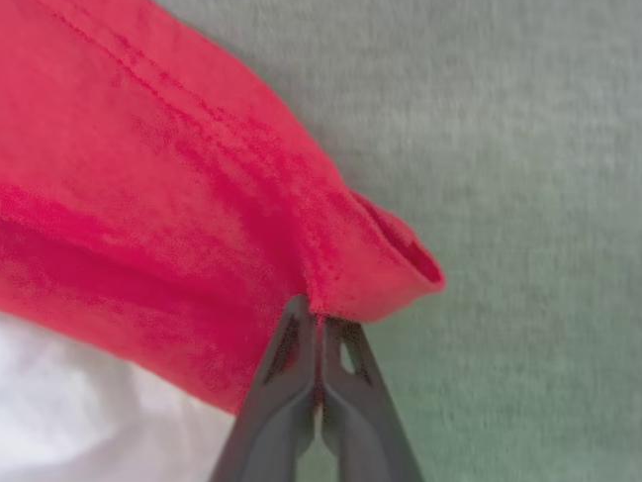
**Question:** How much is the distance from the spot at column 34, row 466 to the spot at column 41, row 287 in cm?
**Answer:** Just about 4.4cm.

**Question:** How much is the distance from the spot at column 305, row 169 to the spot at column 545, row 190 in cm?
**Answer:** Just about 5.4cm.

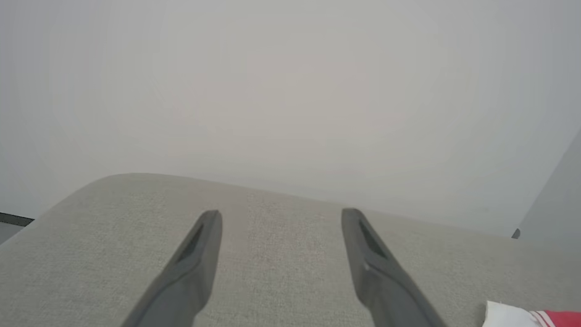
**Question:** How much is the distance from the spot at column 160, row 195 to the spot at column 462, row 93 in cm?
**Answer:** Just about 59.1cm.

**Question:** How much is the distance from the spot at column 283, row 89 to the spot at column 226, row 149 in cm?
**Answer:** Just about 18.9cm.

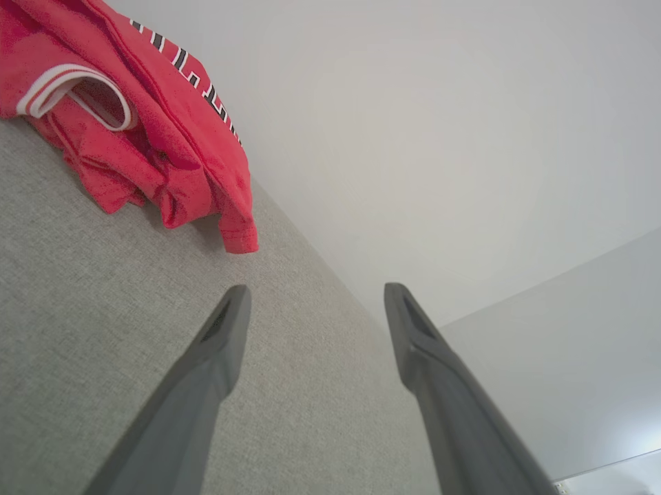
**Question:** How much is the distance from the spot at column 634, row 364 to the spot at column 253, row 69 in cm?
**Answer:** Just about 90.0cm.

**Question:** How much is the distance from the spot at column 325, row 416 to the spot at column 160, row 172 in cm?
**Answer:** Just about 22.1cm.

